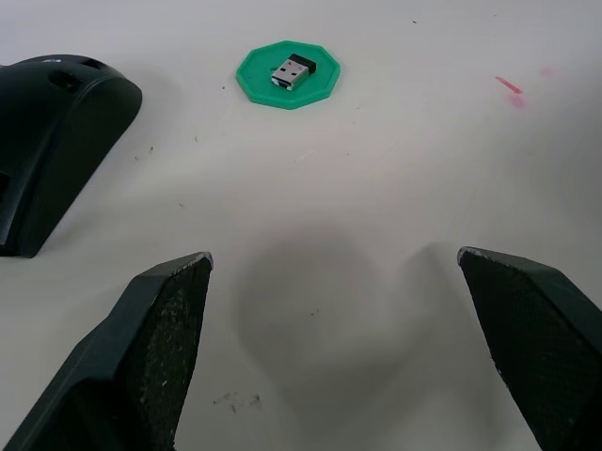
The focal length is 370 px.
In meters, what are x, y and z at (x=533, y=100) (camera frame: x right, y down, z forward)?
(0.108, -0.057, 0.169)

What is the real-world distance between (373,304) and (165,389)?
0.219 ft

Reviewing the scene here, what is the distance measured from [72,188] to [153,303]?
0.100 m

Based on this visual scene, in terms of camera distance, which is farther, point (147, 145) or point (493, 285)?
point (147, 145)

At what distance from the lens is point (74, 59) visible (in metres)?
0.156

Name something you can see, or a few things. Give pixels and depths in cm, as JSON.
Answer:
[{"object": "small dark receiver", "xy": [290, 70], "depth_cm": 17.2}]

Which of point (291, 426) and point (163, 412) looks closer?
point (163, 412)

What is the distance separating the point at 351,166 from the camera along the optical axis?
0.147 m

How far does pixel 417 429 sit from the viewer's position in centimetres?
9.3

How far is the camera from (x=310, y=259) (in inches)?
4.85

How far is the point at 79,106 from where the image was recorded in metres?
0.139

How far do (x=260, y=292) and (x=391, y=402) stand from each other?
0.161ft

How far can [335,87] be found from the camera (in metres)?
0.177

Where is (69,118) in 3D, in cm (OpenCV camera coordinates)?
(-8.5, -3.8, 13.5)

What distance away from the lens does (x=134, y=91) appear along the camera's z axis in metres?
0.171

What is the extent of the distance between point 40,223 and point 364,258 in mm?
113

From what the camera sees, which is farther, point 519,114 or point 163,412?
point 519,114

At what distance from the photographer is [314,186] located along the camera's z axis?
0.142 m
